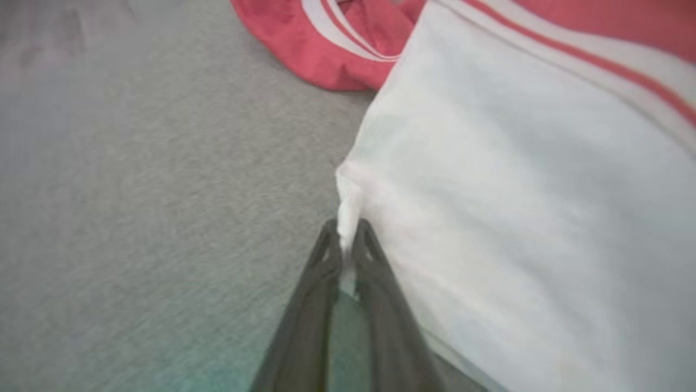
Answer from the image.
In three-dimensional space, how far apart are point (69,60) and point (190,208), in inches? 8.2 in
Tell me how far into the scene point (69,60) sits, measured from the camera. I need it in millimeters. 193 mm
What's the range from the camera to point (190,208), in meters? 0.108 m
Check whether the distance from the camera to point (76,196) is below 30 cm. yes
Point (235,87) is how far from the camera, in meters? 0.142 m
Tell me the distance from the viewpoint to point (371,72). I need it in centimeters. 12.2 cm
